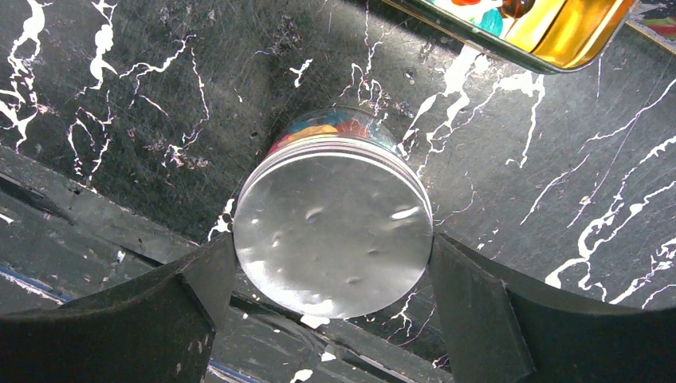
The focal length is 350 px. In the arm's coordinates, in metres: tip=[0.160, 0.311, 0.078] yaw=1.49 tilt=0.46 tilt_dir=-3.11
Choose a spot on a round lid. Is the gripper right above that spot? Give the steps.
Round lid: at (332, 230)
Where the gripper would land: (334, 239)
Offset right in the image ~ -0.001 m
Offset up in the image ~ 0.009 m
Image right, in the arm's axes = (cos(yaw), sin(yaw)) = (cos(1.49), sin(1.49)) = (0.081, 0.997)
Image up, in the arm's axes = (-sin(yaw), cos(yaw)) = (-0.997, 0.081)
Move = offset right * image right + offset up * image up = -0.001 * (0.081, 0.997) + 0.009 * (-0.997, 0.081) = (-0.009, 0.000) m
Goal = tip + move = (0.160, 0.311) + (-0.009, 0.000) = (0.151, 0.311) m
Distance to move = sqrt((-0.009)**2 + 0.000**2) = 0.009 m
Lined up (within 0.02 m)? 0.009 < 0.02, so yes
